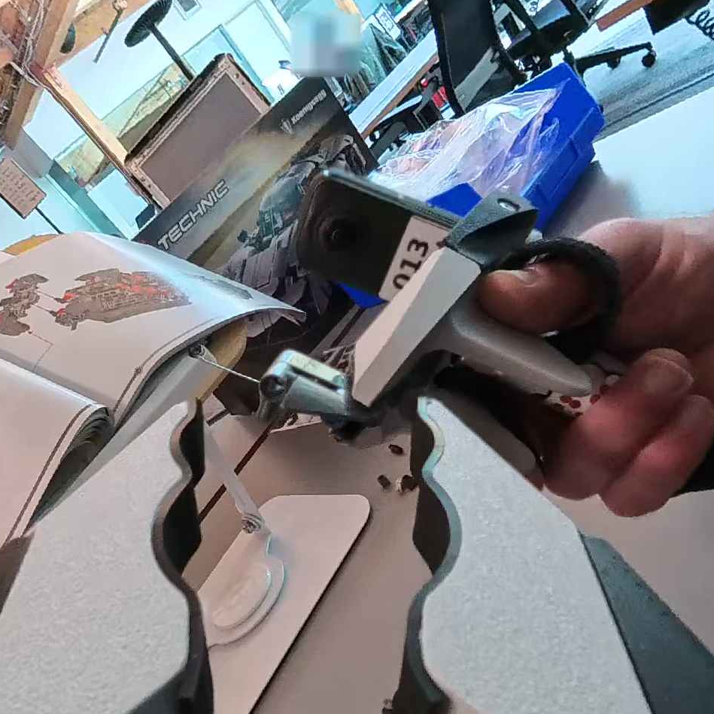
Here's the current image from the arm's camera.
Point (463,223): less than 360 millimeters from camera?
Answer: yes
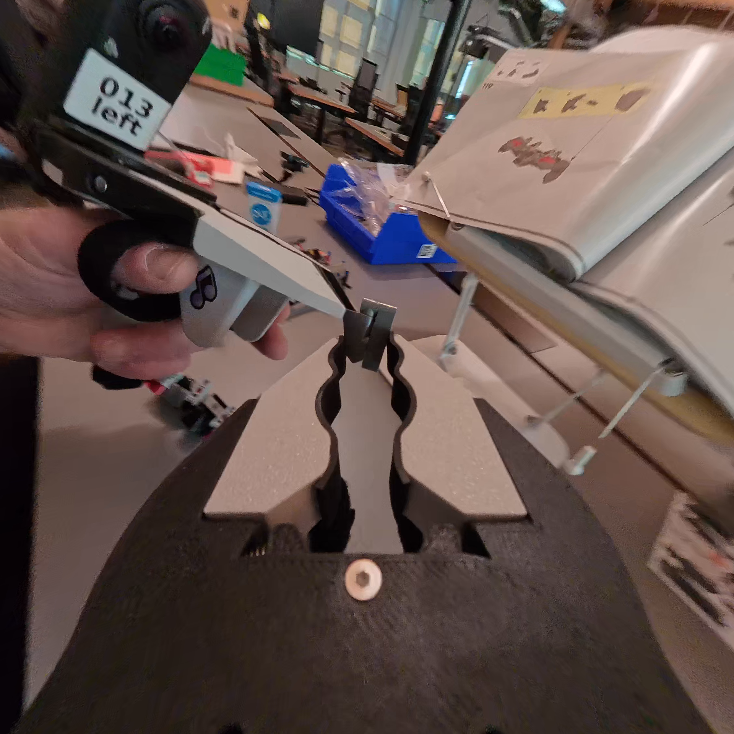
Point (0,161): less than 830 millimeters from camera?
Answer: no
